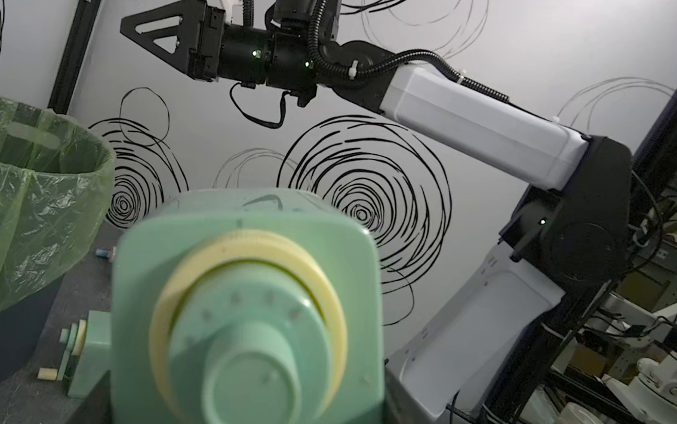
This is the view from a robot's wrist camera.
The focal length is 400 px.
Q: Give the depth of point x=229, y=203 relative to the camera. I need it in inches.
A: Somewhere near 3.4 inches.
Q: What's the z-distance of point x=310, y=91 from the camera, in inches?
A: Estimated at 17.1 inches.
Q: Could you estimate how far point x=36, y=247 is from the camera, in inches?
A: Somewhere near 12.1 inches.
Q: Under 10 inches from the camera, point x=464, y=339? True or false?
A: false
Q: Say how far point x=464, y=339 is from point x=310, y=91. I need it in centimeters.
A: 29.0 centimeters or so.
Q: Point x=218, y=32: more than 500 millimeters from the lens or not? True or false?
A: false
